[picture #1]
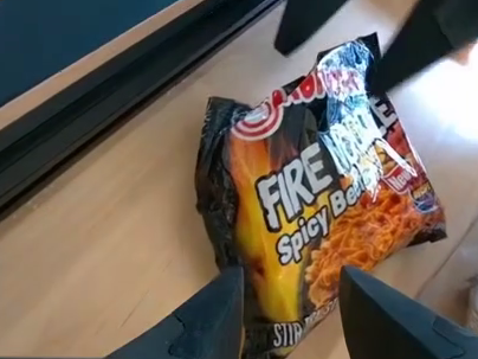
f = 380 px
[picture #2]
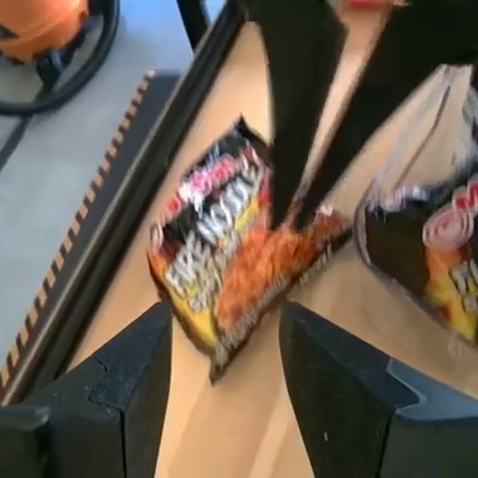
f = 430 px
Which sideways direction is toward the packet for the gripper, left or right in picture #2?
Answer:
Right
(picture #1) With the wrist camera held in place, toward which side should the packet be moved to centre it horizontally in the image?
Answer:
Left
